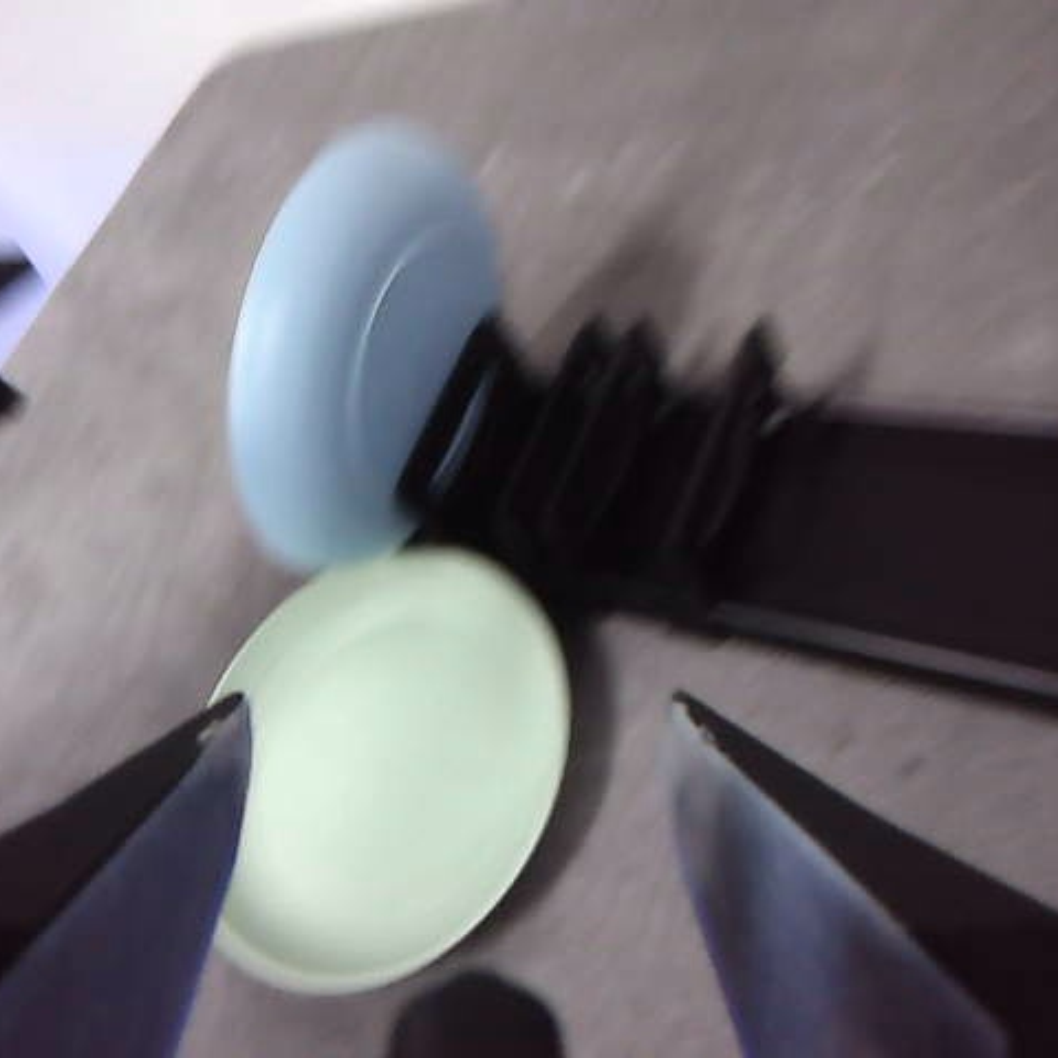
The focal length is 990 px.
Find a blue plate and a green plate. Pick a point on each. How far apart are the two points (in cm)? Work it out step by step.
Blue plate: at (371, 285), depth ≈ 38.7 cm
Green plate: at (406, 682), depth ≈ 48.3 cm
Gap in the image plane ≈ 17.0 cm
Depth gap = 48.3 - 38.7 = 9.6 cm
Straight-line distance = sqrt(gap in the image plane^2 + depth gap^2) = sqrt(17.0^2 + 9.6^2) = 19.5 cm
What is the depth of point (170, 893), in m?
0.091
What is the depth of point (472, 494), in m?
0.483
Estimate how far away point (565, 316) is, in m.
0.560
